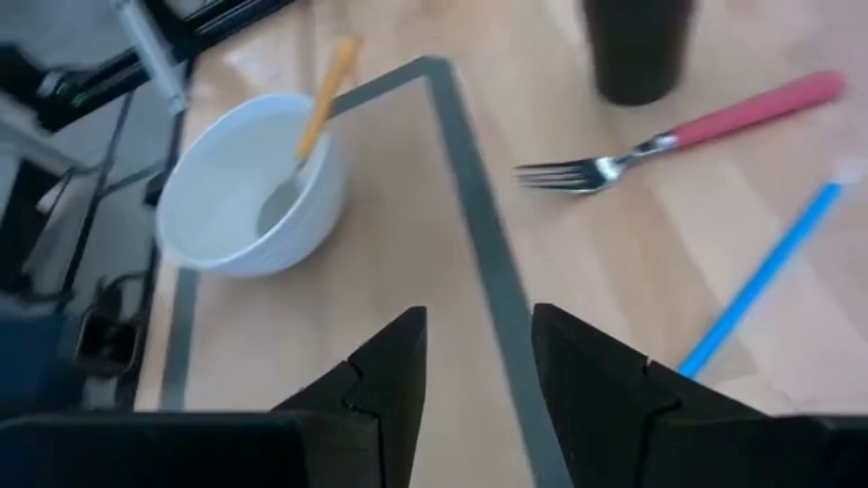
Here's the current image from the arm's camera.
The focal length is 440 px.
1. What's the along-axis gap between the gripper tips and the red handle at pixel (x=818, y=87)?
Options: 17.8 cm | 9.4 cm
17.8 cm
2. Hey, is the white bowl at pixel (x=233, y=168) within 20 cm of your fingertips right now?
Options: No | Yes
No
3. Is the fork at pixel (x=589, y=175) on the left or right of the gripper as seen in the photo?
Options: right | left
right
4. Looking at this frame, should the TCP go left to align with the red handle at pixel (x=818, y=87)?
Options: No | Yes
No
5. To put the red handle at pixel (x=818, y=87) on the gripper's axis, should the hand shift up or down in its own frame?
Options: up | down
up
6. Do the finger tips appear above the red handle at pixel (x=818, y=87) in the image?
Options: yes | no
no
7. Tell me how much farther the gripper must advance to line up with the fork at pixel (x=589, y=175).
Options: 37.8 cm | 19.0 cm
19.0 cm
